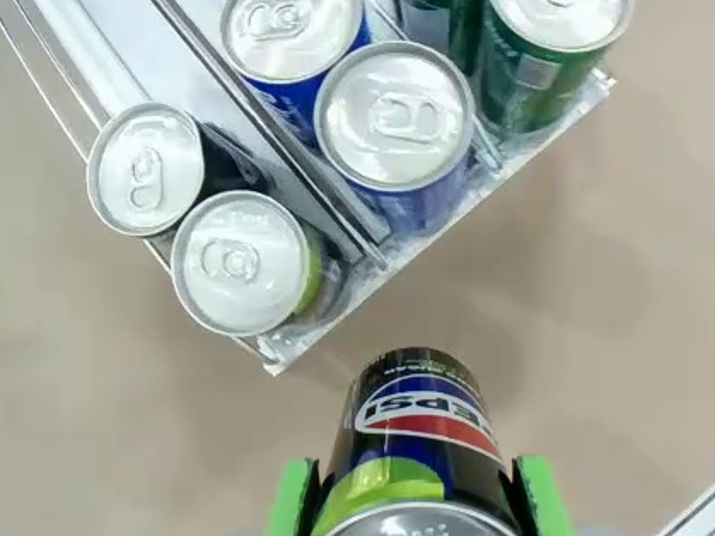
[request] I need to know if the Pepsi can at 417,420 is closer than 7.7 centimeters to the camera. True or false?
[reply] false
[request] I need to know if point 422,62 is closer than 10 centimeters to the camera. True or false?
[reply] false
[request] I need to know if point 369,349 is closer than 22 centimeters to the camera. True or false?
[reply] false
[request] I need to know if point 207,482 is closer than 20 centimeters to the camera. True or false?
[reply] false
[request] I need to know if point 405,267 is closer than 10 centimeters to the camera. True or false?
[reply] false
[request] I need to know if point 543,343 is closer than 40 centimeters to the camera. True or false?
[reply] true
